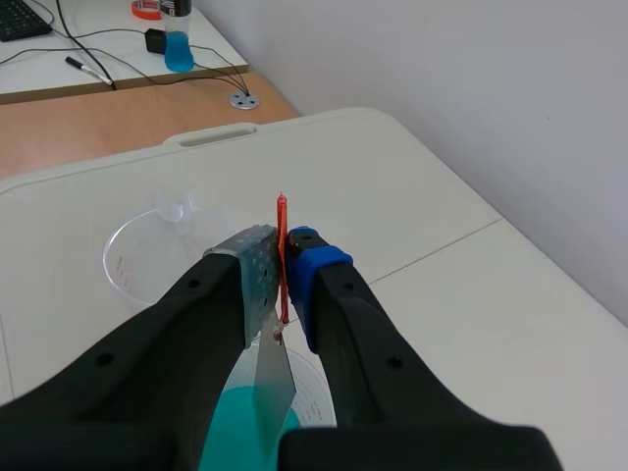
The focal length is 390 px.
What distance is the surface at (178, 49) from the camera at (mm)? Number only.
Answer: 923
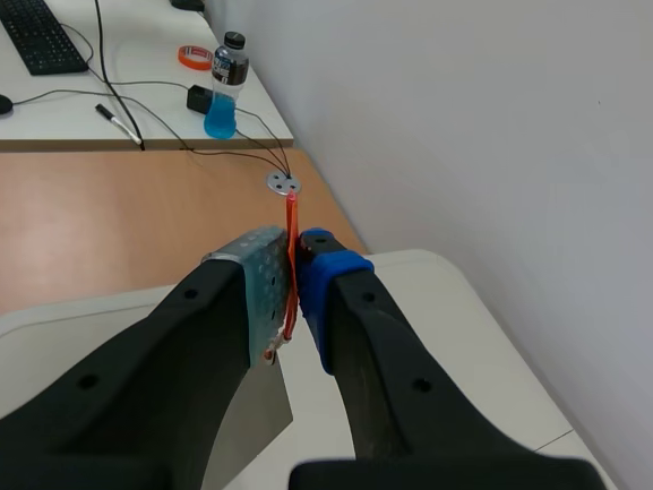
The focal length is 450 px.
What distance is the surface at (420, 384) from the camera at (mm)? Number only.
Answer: 67
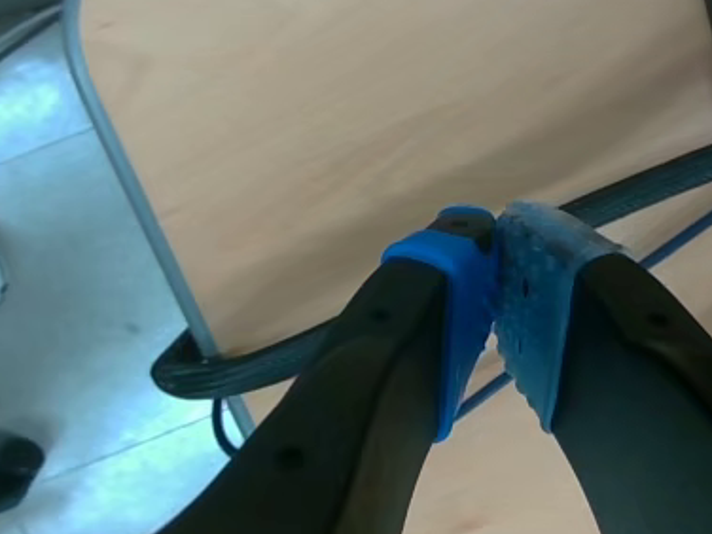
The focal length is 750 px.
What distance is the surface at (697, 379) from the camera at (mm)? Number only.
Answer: 77
